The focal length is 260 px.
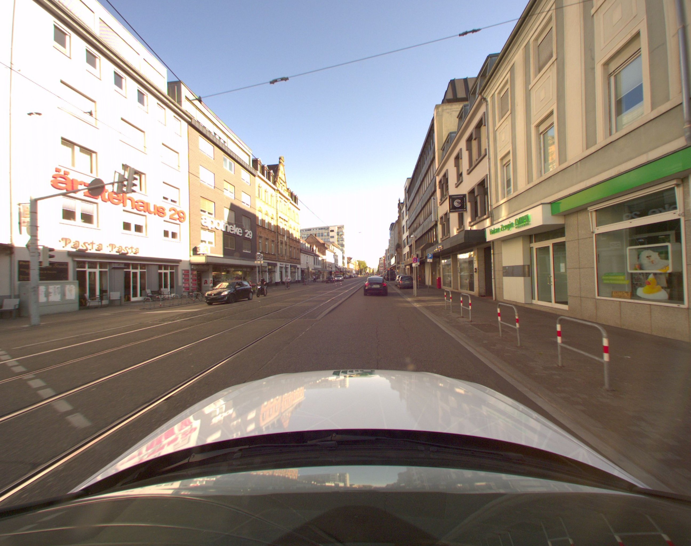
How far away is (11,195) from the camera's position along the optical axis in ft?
39.7

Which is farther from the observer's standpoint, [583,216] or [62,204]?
[62,204]

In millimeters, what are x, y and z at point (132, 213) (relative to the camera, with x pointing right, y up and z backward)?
(-15276, 4043, -18128)

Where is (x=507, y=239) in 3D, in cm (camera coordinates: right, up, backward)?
(744, 148, -1222)

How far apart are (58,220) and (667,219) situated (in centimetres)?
2392

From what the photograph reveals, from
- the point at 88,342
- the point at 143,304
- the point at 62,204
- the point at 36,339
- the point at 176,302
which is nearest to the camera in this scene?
the point at 88,342

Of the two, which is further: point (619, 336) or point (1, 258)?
point (1, 258)

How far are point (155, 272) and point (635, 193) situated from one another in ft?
84.2

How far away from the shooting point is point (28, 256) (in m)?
12.6

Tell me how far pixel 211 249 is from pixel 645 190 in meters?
29.6

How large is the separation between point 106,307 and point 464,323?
20.0m

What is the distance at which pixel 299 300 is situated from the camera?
1670 centimetres

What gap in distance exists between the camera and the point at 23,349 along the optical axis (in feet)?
20.0

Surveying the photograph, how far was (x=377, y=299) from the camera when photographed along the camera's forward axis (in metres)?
17.3

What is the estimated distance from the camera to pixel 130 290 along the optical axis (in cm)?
2228

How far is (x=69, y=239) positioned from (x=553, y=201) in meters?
23.0

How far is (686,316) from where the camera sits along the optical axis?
5185 millimetres

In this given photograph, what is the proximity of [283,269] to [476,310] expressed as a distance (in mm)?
40246

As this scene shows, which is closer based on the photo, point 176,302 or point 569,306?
point 569,306

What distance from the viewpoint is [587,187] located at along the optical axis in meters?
6.99

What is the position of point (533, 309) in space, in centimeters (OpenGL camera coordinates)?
(705, -147, -996)

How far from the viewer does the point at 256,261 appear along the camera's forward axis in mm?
33001

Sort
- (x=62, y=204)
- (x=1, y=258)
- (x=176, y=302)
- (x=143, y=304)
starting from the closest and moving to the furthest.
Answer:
(x=1, y=258)
(x=62, y=204)
(x=143, y=304)
(x=176, y=302)
